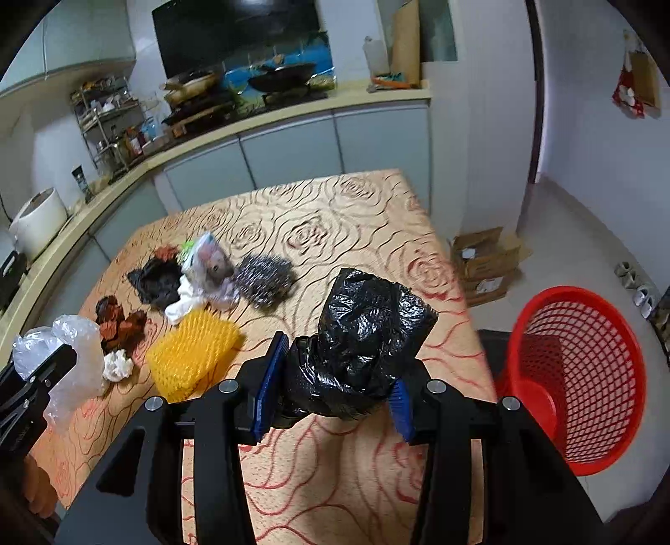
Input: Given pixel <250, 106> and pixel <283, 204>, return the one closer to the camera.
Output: pixel <283, 204>
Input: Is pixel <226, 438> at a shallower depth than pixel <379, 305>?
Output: yes
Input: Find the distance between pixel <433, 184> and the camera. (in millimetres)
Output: Estimated at 1020 millimeters.
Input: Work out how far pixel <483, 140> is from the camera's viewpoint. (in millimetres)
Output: Around 643 millimeters.
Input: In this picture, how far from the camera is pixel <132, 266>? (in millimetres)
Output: 392 millimeters, roughly.
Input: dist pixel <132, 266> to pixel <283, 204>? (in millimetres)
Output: That's roughly 326 millimeters.
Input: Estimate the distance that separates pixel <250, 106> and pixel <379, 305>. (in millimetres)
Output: Straight line: 1427 millimeters.
